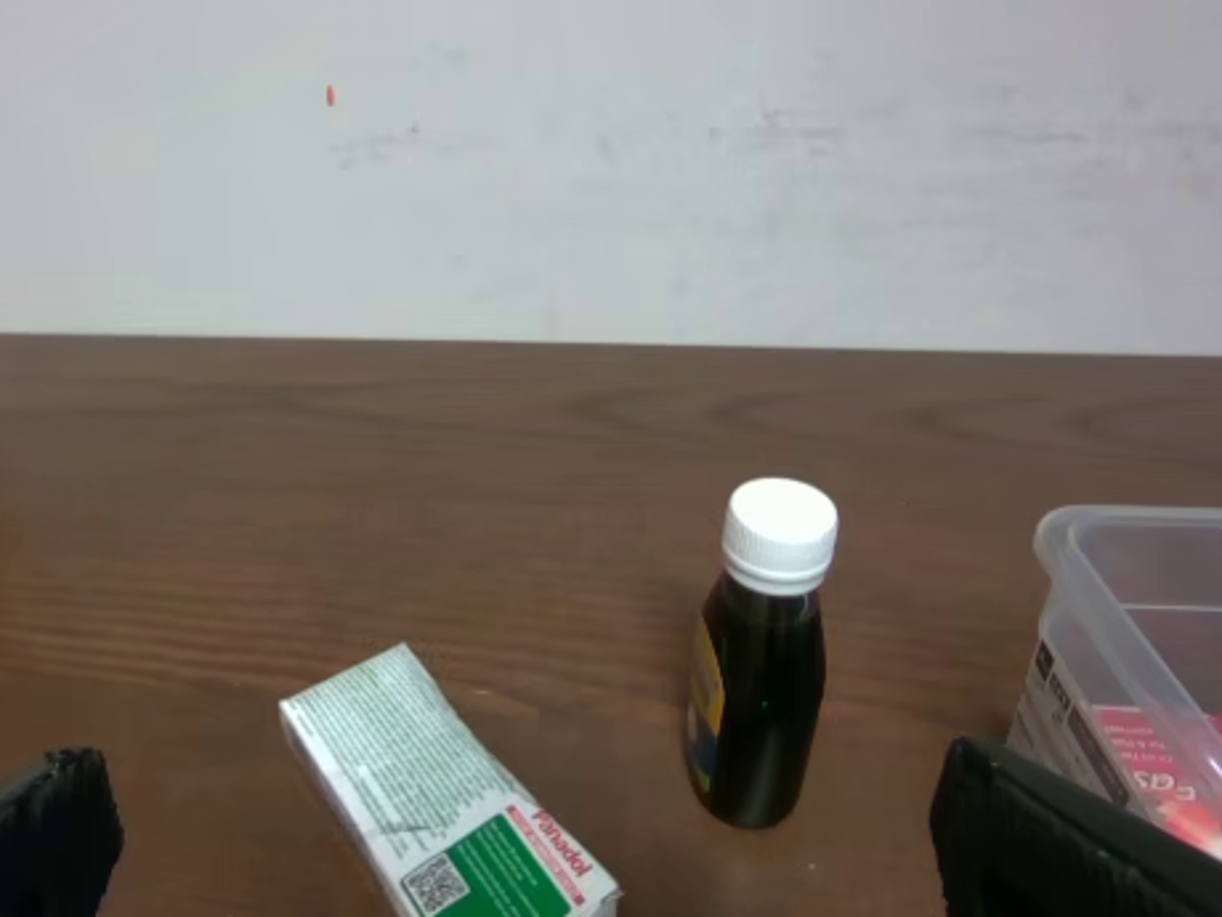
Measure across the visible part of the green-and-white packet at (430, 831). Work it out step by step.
Physical size ≈ 4.6 cm
Opposite edges: (381, 876), (503, 767)
Size in pixels = √((503 - 381)² + (876 - 767)²) = 164 px
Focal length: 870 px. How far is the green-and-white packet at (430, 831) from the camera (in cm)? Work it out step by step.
Distance from the camera = focal length × physical size / size in pixels = 870 × 4.6 / 164 = 24.4 cm
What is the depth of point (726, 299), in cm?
57.6
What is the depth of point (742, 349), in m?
0.591
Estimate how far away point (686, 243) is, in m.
0.559
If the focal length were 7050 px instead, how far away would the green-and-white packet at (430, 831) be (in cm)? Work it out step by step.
Distance from the camera = focal length × physical size / size in pixels = 7050 × 4.6 / 164 = 197.7 cm
